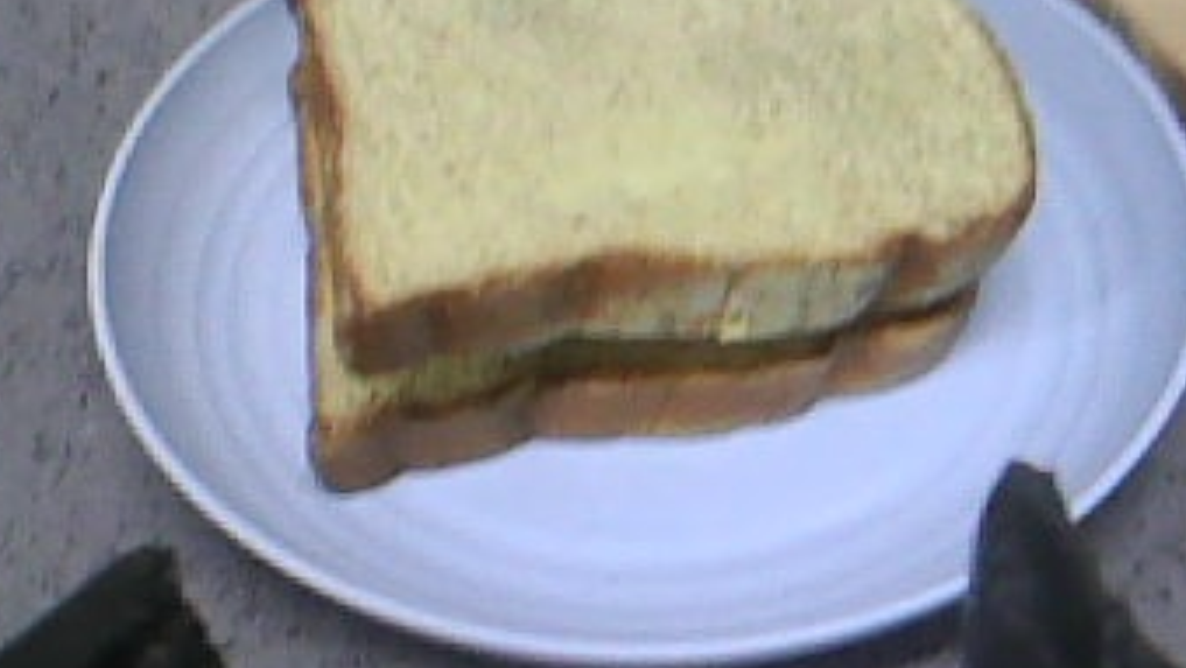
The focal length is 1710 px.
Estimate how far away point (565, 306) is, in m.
0.305
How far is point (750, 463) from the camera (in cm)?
33.7
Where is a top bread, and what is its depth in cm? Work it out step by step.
Position in the image: (593, 131)
Endpoints: (305, 152), (1020, 94)
Apparent size = sqrt((1020 - 305)^2 + (152 - 94)^2) = 717 px
Actual size ≈ 14.2 cm
Distance = focal length * actual size / apparent size = 1710 * 14.2 / 717 = 33.9 cm
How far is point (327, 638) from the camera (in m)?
0.318
